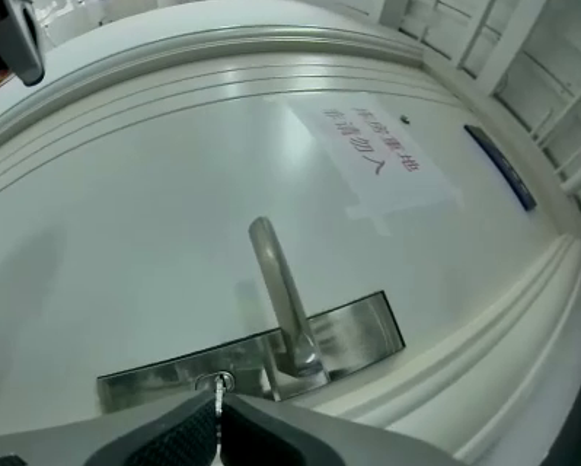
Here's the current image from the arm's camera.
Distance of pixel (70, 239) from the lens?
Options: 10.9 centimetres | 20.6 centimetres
20.6 centimetres
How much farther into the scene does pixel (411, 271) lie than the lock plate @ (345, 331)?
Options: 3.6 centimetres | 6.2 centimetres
6.2 centimetres
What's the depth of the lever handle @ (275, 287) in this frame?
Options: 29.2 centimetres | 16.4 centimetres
16.4 centimetres
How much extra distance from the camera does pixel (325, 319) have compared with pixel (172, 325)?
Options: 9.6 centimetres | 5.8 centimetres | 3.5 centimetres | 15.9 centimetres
3.5 centimetres
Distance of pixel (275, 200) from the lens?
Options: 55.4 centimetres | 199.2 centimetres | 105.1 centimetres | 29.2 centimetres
29.2 centimetres
